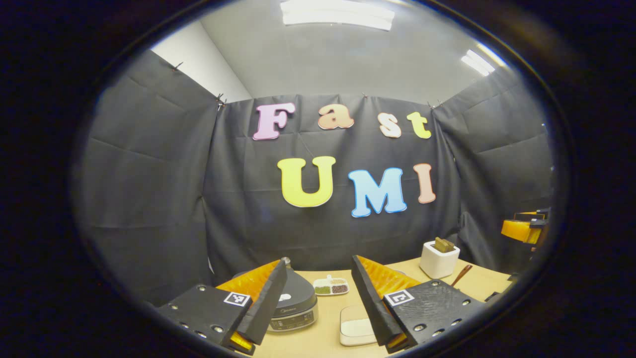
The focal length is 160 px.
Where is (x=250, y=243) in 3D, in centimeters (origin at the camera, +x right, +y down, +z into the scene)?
(-42.5, 44.3, 86.2)

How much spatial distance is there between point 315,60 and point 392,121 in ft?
6.284

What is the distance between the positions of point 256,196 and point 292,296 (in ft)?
2.415

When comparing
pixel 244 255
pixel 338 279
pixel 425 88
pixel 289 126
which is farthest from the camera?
pixel 425 88

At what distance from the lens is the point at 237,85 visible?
2154 millimetres

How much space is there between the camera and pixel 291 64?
6.328 ft

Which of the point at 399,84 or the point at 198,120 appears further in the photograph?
the point at 399,84

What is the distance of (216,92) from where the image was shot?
157.6 cm

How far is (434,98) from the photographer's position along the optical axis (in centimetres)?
208.8

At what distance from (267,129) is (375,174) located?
2.694 feet

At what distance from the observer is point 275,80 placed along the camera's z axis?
2348 millimetres

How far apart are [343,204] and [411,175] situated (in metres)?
0.539

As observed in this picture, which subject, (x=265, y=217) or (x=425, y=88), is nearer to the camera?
(x=265, y=217)

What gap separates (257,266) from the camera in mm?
839

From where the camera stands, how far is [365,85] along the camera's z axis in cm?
230.3

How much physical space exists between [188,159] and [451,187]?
6.167ft

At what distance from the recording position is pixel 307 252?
2.856 ft

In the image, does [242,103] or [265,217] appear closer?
[265,217]

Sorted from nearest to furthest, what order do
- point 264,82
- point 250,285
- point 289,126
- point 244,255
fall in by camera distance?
point 250,285, point 244,255, point 289,126, point 264,82

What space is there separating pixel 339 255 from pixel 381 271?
87.6 cm

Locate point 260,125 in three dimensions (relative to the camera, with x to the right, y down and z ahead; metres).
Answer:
(-0.423, -0.468, 1.042)

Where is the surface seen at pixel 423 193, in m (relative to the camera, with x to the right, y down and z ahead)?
(0.729, 0.098, 0.930)

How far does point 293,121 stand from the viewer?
1061mm
